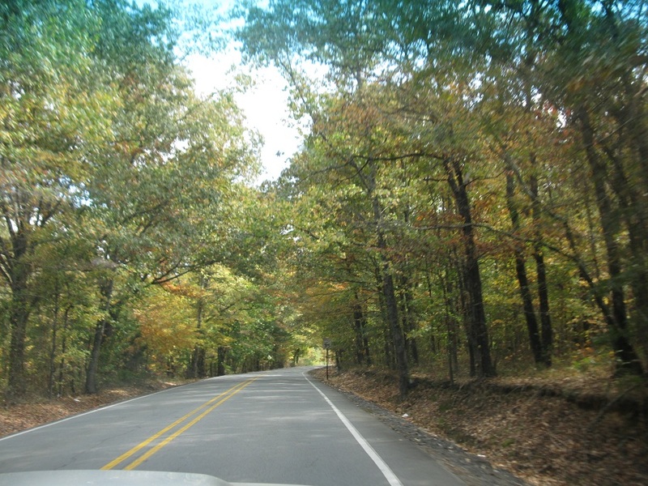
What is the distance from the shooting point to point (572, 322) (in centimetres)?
1399

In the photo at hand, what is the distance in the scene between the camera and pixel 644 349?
6.77m

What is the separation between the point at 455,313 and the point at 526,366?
2.50 metres

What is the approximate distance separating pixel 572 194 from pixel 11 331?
18.3 metres

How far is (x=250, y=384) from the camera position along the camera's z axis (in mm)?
25594

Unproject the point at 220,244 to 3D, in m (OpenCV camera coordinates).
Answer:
(-4.84, 0.06, 23.02)

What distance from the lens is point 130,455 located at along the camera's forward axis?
7.52m

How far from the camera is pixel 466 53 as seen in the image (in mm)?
7875

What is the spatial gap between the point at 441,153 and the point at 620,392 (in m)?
6.25

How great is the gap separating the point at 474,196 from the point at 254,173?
42.9 feet

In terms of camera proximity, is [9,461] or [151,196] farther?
[151,196]

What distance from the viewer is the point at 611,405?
7.39m

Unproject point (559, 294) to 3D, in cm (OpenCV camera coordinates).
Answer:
(648, 142, 1352)

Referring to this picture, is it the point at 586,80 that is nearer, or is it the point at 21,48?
the point at 586,80

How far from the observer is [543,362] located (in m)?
13.1

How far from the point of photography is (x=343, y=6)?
8602 mm

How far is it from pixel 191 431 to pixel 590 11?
32.8ft

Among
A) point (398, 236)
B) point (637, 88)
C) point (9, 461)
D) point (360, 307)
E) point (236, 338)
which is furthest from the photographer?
point (236, 338)

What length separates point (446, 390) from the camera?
48.9 feet

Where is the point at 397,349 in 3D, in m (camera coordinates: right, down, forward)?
(2.72, 3.95, 18.19)

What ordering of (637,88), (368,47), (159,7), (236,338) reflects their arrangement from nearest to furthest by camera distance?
(637,88)
(368,47)
(159,7)
(236,338)

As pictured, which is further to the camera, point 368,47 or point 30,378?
point 30,378

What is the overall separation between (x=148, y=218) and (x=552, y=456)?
55.6 feet
